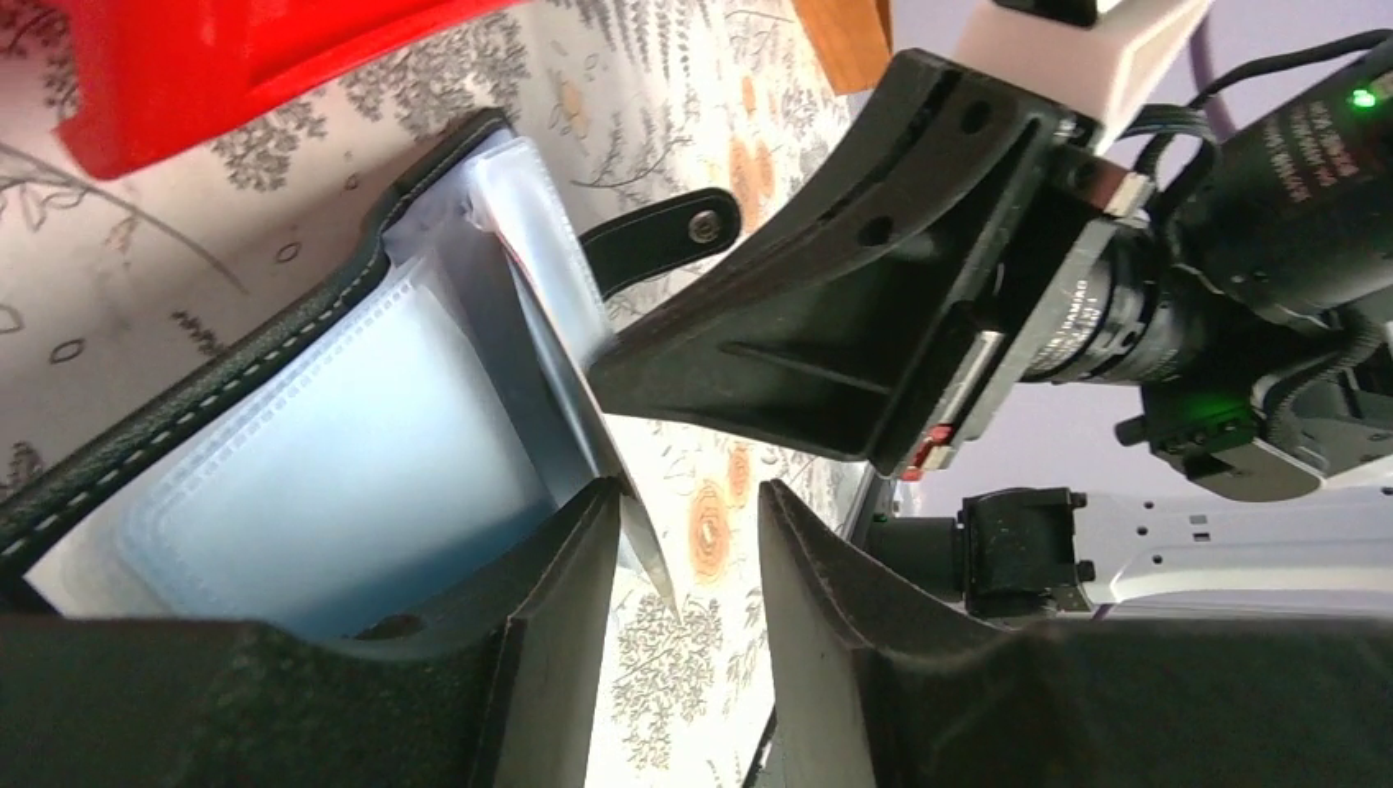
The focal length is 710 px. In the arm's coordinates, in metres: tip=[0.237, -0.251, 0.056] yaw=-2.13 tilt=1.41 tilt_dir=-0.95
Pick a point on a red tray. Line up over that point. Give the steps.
Red tray: pixel (191, 64)
Where the gripper would land: (531, 499)
Gap right in the picture: about -0.103 m
Gap up in the picture: about 0.029 m
Picture right, in the arm's axes = (cos(yaw), sin(yaw)) = (cos(-2.13), sin(-2.13)) = (-0.531, -0.848)
Picture up, in the arm's axes = (-sin(yaw), cos(yaw)) = (0.848, -0.531)
Move = gap right * picture right + gap up * picture up = -0.103 * (-0.531, -0.848) + 0.029 * (0.848, -0.531) = (0.079, 0.072) m
Target = tip + move = (0.237, -0.251) + (0.079, 0.072) = (0.316, -0.179) m
Length of the move = sqrt(0.079^2 + 0.072^2) = 0.107 m
Lined up before the move (within 0.02 m)? 0.107 >= 0.02, so no
